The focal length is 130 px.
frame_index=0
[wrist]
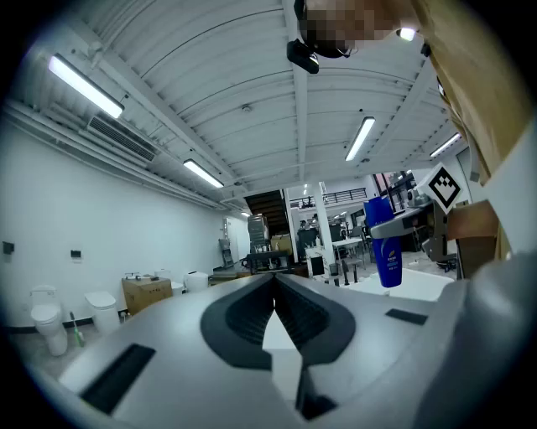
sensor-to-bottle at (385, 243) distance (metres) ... 0.18
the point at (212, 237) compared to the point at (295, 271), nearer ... point at (295, 271)
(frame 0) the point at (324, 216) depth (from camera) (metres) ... 3.25
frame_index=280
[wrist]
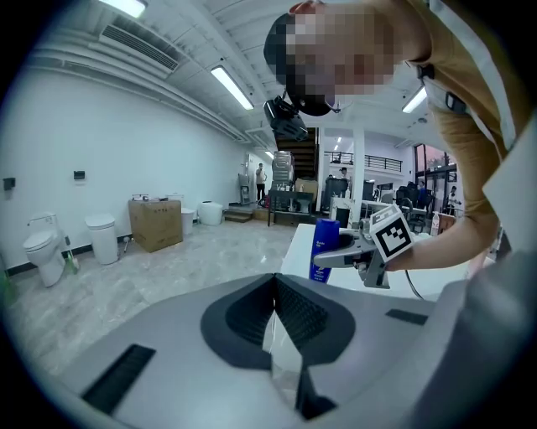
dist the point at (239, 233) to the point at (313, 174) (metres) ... 3.40
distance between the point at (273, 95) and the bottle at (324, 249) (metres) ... 3.03
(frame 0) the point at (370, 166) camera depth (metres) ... 3.31
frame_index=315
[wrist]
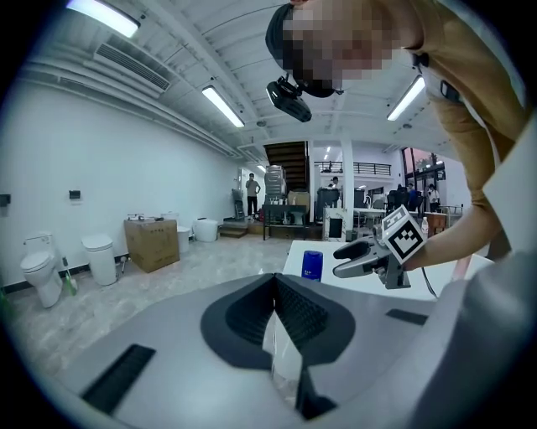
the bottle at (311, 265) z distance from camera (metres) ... 0.31
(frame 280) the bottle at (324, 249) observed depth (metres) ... 0.26
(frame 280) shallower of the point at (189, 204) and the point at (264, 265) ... point at (264, 265)
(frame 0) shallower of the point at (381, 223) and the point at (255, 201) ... point at (381, 223)
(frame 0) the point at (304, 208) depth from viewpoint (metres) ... 5.32
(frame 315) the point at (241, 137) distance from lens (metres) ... 3.24
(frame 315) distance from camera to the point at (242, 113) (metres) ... 2.25
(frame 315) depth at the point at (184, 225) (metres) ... 2.47
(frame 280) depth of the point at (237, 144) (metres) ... 3.77
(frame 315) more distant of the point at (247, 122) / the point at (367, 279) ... point at (247, 122)
